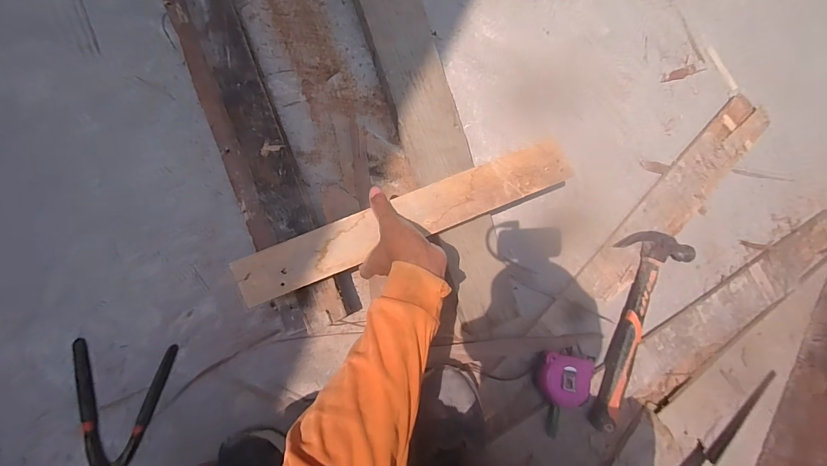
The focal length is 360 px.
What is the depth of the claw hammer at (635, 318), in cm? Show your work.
Edges: (674, 238), (589, 421)
Real size across the line of sight: about 32.5 cm
Apparent size = sqrt((674 - 589)^2 + (421 - 238)^2) = 202 px
Depth = focal length * real size / apparent size = 360 * 32.5 / 202 = 57.9 cm
